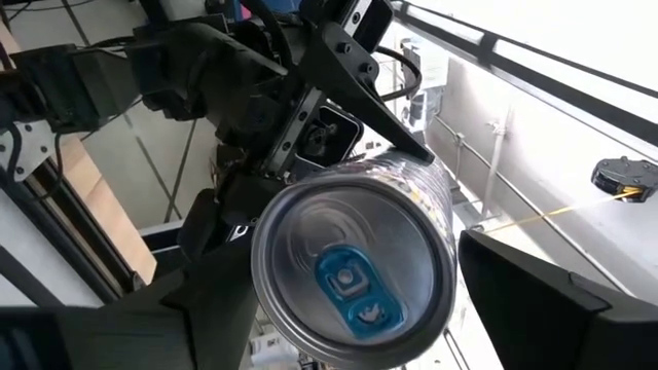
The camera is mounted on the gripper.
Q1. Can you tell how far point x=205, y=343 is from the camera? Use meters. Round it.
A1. 0.07 meters

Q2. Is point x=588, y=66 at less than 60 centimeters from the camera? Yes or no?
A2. no

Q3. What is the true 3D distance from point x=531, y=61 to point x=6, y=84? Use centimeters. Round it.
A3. 152 centimeters

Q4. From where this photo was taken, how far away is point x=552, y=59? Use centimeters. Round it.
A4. 123 centimeters

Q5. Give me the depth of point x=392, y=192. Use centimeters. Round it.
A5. 8 centimeters

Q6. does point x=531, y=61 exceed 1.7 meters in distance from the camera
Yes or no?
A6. no

